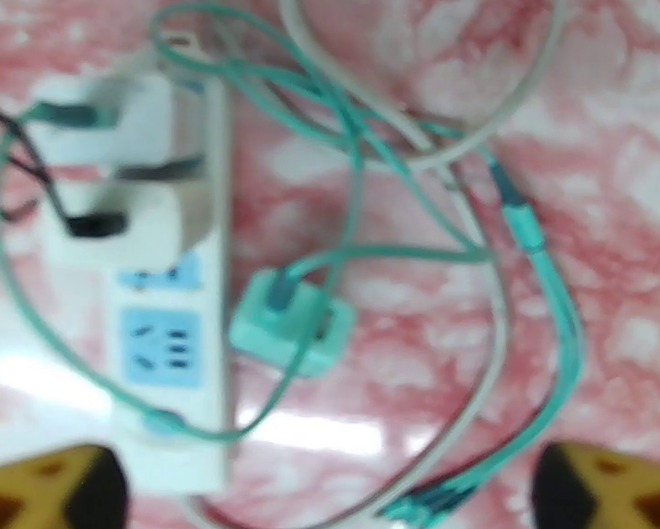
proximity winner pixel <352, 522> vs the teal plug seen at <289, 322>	The teal plug seen at <289, 322>
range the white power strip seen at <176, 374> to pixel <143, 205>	9.4 cm
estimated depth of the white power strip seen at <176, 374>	24.6 cm
